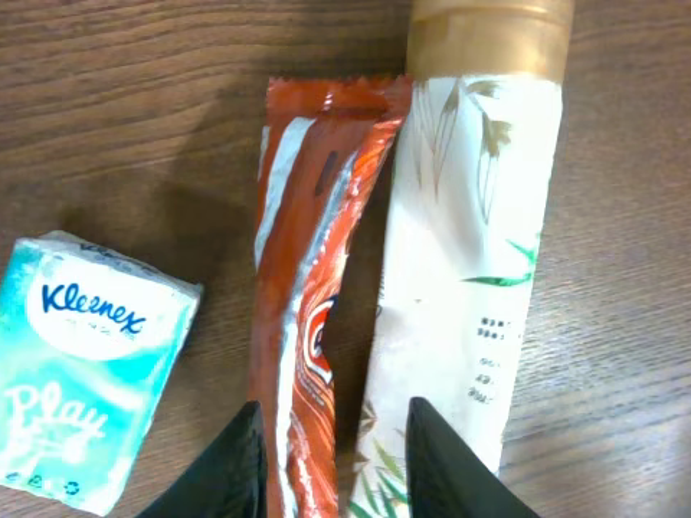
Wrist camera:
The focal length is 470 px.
Side of the tube seen at (487, 43) with respect to the end effector: left or right? -> Right.
Where along the depth axis is the tube seen at (487, 43), counting from the camera in cm? -> 12.6 centimetres.
The Kleenex pack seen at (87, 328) sits on which side of the fingers, left or right? -> Left.
Going 3 centimetres along the direction the fingers point: short of the Kleenex pack still? -> Yes.
